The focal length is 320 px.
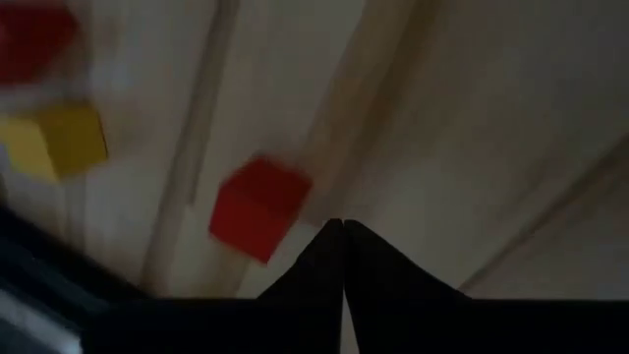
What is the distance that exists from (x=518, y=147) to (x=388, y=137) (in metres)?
0.04

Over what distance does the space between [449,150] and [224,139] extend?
100mm

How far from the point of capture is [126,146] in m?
0.18

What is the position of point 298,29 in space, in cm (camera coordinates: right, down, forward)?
(-0.7, -5.6, 11.9)

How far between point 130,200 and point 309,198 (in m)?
0.12

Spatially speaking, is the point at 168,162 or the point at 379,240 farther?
the point at 168,162

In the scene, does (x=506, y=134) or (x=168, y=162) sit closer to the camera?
(x=506, y=134)

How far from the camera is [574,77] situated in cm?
9.8

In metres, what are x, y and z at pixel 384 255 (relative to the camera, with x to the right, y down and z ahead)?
(0.017, 0.018, 0.077)

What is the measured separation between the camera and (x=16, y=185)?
23.2cm

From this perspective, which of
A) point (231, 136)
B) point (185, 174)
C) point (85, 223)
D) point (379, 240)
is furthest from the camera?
point (85, 223)

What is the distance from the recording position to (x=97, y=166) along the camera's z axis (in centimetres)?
19.2

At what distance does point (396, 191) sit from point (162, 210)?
13.9 cm

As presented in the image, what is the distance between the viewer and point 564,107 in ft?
0.34

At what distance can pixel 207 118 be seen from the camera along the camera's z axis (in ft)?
0.49

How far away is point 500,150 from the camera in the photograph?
0.11 metres

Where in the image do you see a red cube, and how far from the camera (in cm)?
[257, 206], 12.4 cm

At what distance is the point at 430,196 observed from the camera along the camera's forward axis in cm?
13.0
